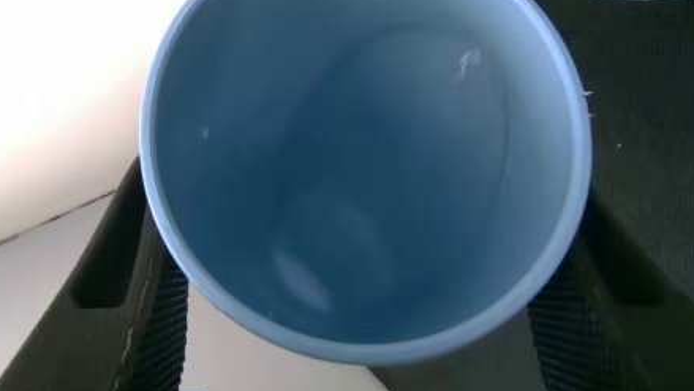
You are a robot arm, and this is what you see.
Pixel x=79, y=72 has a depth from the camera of 40.5 centimeters.
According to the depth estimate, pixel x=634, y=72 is 23.4 centimeters from the camera.
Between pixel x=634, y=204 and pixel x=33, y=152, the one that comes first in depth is pixel x=634, y=204.
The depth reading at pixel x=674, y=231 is 25.2 centimeters.
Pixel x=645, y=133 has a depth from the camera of 24.1 centimeters.
